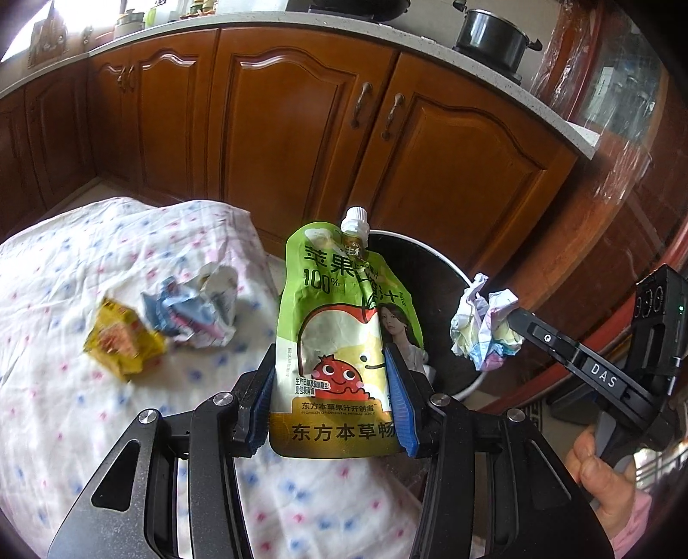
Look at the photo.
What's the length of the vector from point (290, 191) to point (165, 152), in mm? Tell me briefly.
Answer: Taking depth into account, point (290, 191) and point (165, 152) are 517 mm apart.
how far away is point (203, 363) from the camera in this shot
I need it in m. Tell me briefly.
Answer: From the lens, point (203, 363) is about 0.176 m away.
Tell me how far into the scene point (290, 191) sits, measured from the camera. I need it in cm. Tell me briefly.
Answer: Measured from the camera, point (290, 191) is 68.7 cm away.
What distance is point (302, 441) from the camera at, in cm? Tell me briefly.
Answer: The z-distance from the camera to point (302, 441) is 8.3 cm.
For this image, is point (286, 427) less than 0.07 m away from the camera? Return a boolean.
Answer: false
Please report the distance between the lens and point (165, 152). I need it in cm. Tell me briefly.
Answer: From where the picture was taken, point (165, 152) is about 72.0 cm away.
